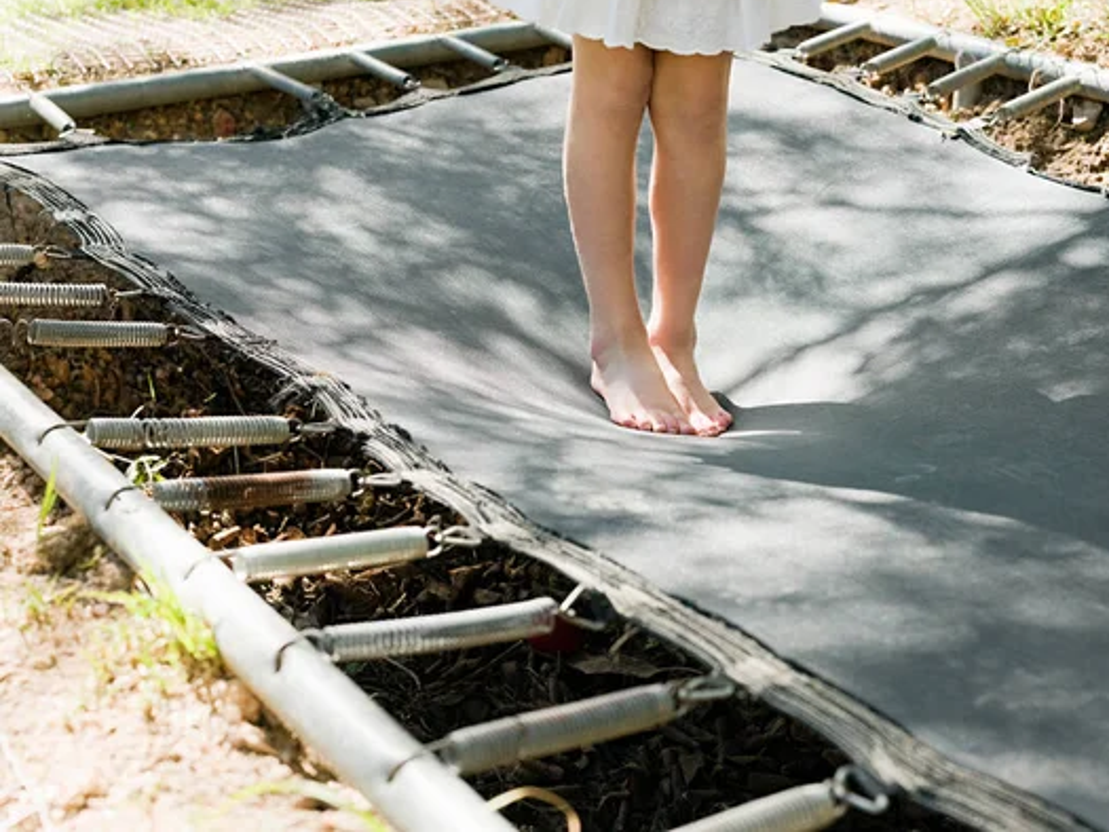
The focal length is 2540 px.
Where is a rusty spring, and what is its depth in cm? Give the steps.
Pixel: (571, 725)
Opposite edges: (440, 757), (725, 689)
Span in the image = √((725 - 440)² + (757 - 689)²) = 293 px
Actual span ≈ 20.0 cm
Depth = focal length · actual span / span in the image = 2540 · 20.0 / 293 = 173.4 cm
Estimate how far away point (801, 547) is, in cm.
193.1
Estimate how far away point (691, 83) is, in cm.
234.3
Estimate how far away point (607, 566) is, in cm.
188.5
